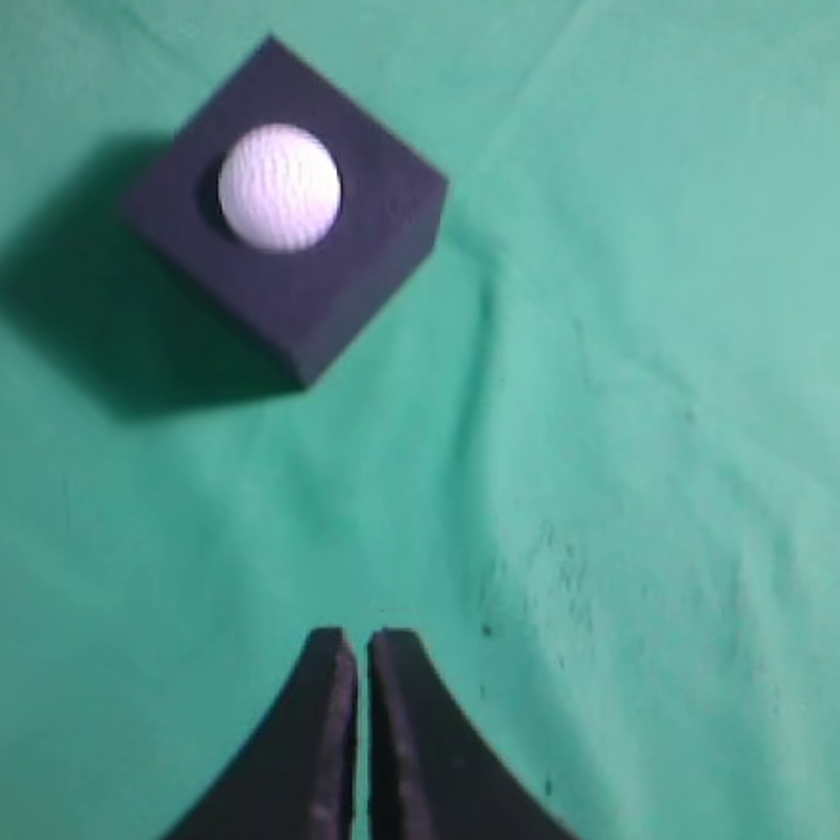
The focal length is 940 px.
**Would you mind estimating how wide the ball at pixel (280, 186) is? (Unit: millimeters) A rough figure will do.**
about 39 mm

